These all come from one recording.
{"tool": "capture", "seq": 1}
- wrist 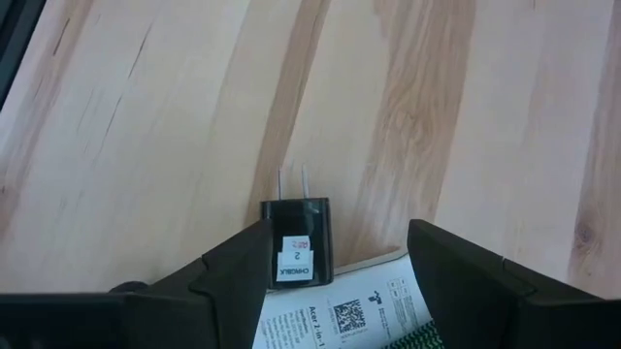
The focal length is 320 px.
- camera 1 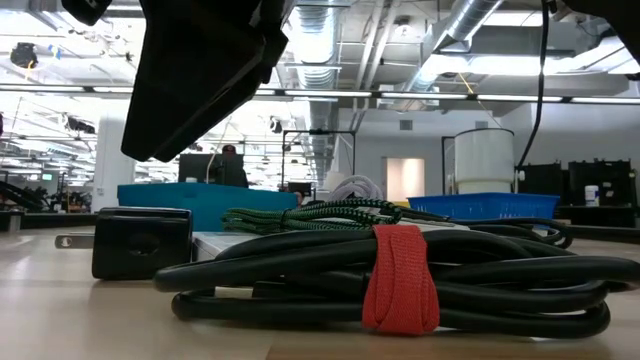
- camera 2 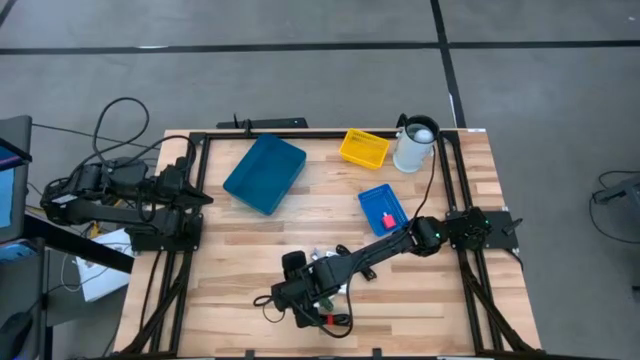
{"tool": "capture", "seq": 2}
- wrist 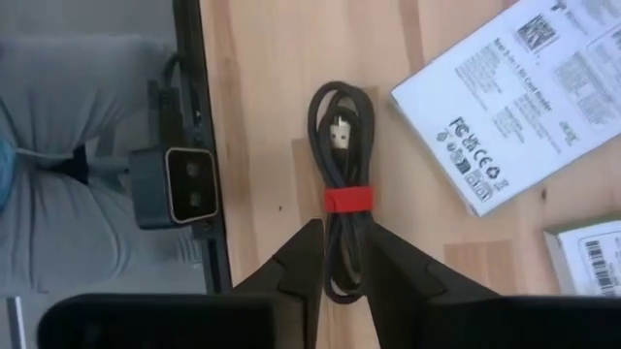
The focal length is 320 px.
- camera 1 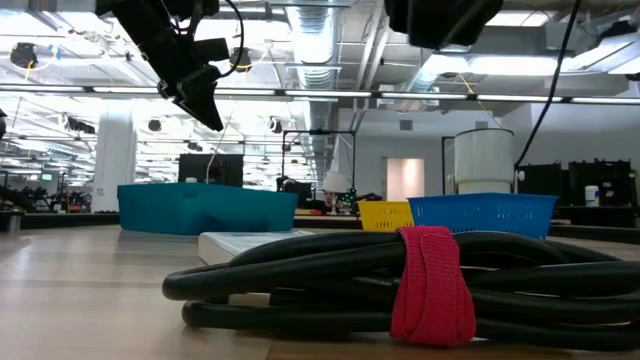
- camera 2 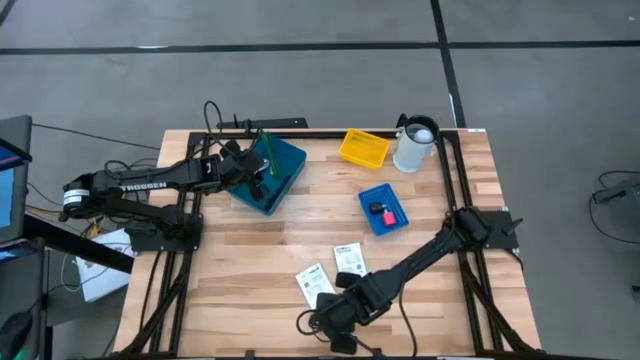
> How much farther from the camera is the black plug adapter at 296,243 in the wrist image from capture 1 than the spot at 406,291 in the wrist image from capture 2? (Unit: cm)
6.8
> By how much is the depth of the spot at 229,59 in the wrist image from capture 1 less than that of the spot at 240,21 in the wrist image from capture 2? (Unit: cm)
3.7
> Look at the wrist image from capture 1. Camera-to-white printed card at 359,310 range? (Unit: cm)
14.9
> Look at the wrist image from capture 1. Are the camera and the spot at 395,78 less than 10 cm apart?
no
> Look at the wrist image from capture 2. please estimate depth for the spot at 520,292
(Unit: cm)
17.9
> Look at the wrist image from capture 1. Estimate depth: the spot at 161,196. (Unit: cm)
16.0
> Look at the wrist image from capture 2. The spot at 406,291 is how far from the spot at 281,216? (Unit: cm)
14.7
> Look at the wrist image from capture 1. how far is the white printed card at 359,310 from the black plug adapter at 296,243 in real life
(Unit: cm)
4.8
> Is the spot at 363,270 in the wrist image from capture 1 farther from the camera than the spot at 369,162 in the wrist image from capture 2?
no
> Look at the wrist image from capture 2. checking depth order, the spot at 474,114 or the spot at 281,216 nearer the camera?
spot at 474,114
